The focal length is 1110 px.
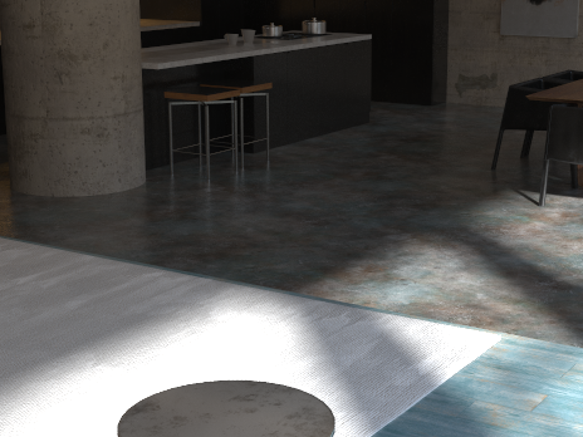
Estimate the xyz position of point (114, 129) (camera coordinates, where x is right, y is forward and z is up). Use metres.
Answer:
(-1.36, 8.63, 0.68)

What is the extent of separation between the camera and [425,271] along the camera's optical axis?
21.6 feet

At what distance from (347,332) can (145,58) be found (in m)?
5.69

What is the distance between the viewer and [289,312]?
4464 millimetres

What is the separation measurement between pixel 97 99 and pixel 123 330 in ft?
14.8

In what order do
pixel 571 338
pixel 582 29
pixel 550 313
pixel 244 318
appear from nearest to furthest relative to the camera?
pixel 244 318
pixel 571 338
pixel 550 313
pixel 582 29

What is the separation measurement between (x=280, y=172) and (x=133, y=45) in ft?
5.48

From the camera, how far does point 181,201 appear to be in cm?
843

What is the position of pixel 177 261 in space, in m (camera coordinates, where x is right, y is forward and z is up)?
(-0.69, 6.83, -0.26)

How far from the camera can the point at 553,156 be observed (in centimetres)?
812

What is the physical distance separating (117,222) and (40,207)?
2.58 feet

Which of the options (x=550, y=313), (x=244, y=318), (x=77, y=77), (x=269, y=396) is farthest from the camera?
(x=77, y=77)

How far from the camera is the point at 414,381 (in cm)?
375

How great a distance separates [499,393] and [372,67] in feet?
33.6

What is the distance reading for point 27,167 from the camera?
340 inches

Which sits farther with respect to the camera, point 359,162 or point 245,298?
point 359,162

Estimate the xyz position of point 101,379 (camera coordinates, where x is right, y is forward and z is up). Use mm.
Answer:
(-640, 3781, -543)

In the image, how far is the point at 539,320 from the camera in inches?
225

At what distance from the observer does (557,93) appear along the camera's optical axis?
8.62 meters

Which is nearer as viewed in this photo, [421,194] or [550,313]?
[550,313]

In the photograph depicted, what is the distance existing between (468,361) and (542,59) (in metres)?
9.45

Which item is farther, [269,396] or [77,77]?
[77,77]

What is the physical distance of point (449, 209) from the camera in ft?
26.7
